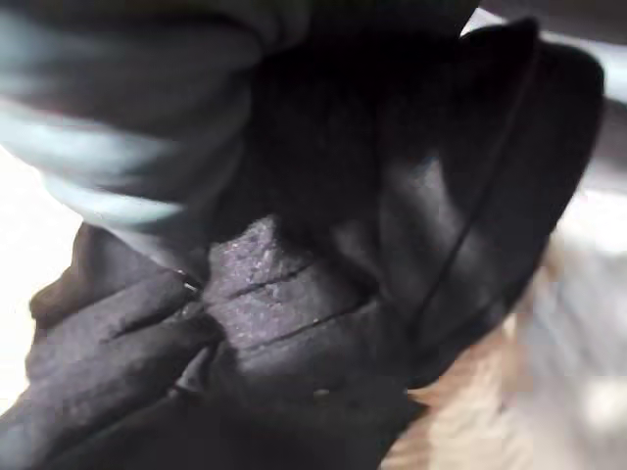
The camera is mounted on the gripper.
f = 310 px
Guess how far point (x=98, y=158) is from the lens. 6.4cm
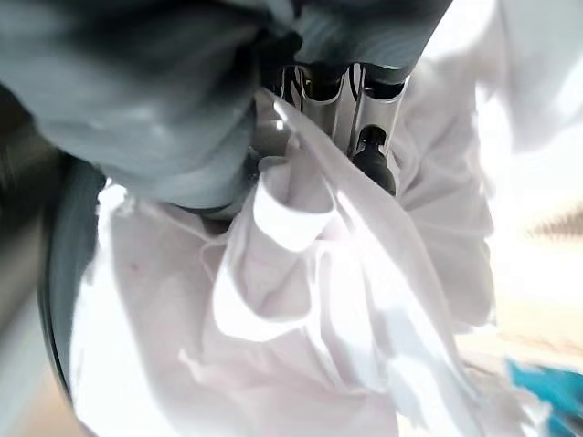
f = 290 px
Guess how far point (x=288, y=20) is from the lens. 6.3cm
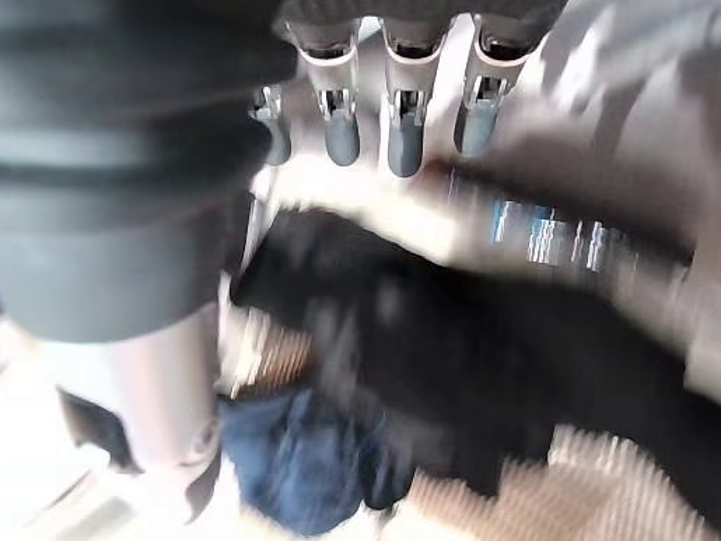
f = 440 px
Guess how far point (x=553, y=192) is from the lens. 56.8cm
